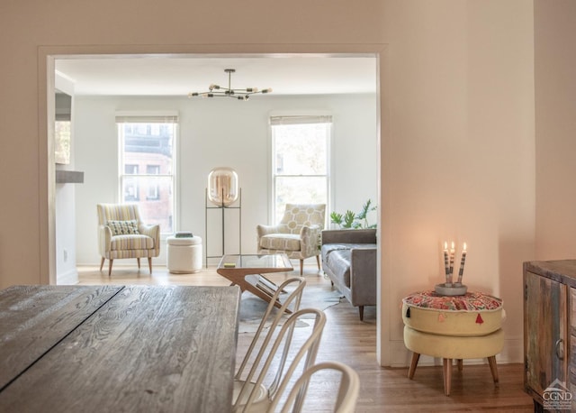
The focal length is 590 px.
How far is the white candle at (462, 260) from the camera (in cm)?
369.7
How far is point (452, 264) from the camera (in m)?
3.732
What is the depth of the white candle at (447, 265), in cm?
372.2
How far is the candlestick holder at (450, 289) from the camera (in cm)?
365.6
